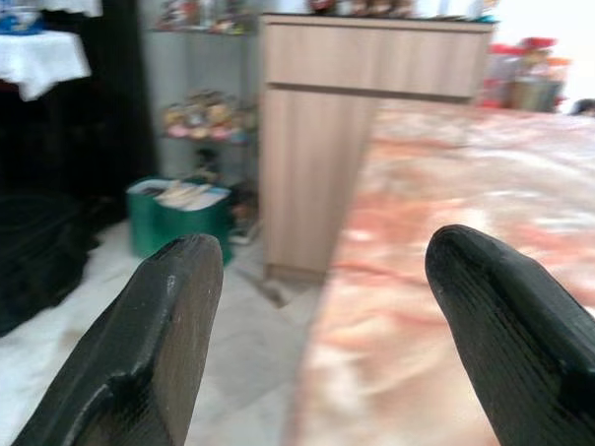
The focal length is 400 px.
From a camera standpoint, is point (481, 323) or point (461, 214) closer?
point (481, 323)

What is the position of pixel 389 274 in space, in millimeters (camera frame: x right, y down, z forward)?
(64, 36, 281)

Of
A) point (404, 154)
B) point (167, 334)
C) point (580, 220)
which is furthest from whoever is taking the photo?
point (404, 154)

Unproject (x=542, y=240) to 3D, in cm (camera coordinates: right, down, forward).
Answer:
(20.8, 1.5, 34.0)

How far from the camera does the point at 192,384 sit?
7.7 cm

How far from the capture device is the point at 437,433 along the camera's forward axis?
173mm

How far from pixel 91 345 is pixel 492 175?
1.684ft

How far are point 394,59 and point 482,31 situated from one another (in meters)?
0.210

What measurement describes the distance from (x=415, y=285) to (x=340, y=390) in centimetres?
10.7

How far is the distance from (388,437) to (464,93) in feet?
3.357

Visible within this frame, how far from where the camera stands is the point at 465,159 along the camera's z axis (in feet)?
1.786

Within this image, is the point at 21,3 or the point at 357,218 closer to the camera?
the point at 357,218

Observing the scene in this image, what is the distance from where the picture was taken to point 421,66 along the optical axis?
1.014 metres

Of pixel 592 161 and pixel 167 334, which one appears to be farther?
pixel 592 161

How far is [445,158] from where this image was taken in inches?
21.41

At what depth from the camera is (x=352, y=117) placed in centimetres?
111.6

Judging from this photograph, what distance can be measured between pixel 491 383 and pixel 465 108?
890 millimetres

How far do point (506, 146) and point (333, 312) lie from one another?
520 millimetres

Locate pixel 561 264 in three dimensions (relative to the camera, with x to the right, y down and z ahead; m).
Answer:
(0.202, 0.032, 0.305)

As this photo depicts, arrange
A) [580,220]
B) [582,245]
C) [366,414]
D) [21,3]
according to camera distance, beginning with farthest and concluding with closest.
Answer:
[21,3] > [580,220] > [582,245] > [366,414]

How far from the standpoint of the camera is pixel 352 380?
19.6 centimetres

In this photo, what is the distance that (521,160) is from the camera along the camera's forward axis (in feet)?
1.826

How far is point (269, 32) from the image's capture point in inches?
42.08
